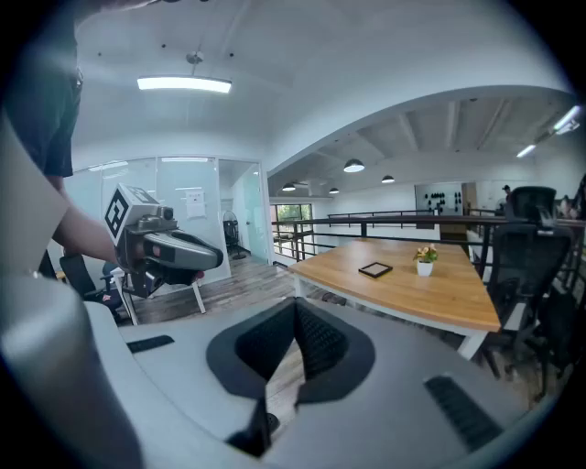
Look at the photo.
Now find how far the point at (324,158) is from the point at (192,183). Report lengths in centimetres. 423 cm
From where this photo was taken, how far away is the point at (169,257)? Report lengths in centimetres. 13 cm
How much distance separates the camera from the point at (324,158)? Report lengths in centimetres. 460 cm
Give the depth of the point at (297,239) relative to the camera. Report lengths in centimetres. 267 cm
What's the depth of the point at (192,183) in this frame? Report lengths in centimetres. 205 cm
